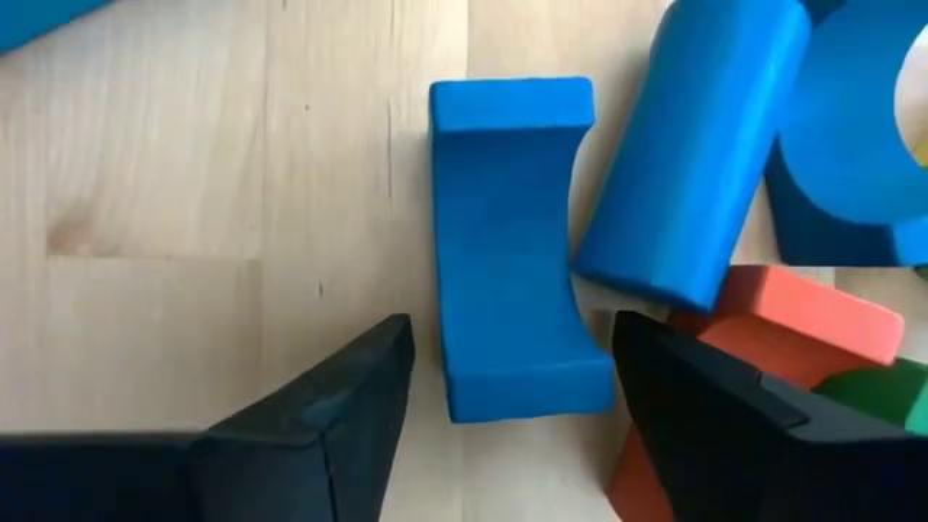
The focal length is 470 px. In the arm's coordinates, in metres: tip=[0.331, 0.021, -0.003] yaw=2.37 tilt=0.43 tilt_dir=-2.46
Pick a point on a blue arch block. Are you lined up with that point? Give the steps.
Blue arch block: at (846, 174)
Spot straight below the gripper: (505, 342)
Error right in the picture ≈ 0.075 m
Error up in the picture ≈ 0.037 m
Picture right, in the arm's axes = (cos(yaw), sin(yaw)) = (cos(2.37), sin(2.37)) = (-0.717, 0.697)
Picture up, in the arm's axes = (-sin(yaw), cos(yaw)) = (-0.697, -0.717)
Move = error right × picture right + error up × picture up = 0.075 × (-0.717, 0.697) + 0.037 × (-0.697, -0.717) = (-0.080, 0.026) m
Target = tip + move = (0.331, 0.021) + (-0.080, 0.026) = (0.251, 0.047) m
Distance to move = √((-0.080)² + 0.026²) = 0.084 m
Lined up (within 0.02 m)? 0.084 ≥ 0.02, so no
